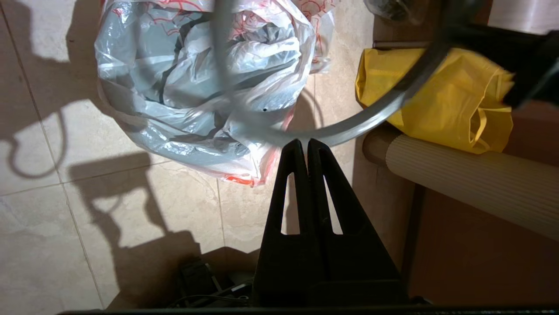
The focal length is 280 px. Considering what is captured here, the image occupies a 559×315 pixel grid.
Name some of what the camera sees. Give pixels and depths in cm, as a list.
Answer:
- ribbed beige tube (471,183): 69.0 cm

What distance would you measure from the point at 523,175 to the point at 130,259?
0.92 m

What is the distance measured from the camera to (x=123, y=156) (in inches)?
23.56

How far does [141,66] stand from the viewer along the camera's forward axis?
17.09 inches

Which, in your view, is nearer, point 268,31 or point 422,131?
point 268,31

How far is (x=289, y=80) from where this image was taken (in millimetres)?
389

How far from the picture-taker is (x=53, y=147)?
1.745 ft

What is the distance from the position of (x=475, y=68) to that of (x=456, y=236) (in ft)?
2.46

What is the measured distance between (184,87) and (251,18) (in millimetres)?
168

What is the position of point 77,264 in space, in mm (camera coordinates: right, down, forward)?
(-433, 226, 612)

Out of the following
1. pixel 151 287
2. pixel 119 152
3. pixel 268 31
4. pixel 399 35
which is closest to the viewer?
pixel 268 31

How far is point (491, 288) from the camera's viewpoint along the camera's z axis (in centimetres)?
98.7

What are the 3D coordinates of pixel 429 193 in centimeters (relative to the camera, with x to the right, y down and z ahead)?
(61.4, 13.5, 113.8)

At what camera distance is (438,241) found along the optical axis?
1132 millimetres

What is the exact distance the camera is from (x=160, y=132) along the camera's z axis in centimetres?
35.7

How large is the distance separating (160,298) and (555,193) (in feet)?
3.08

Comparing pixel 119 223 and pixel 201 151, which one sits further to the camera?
pixel 119 223

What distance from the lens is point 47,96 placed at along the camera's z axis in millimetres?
508
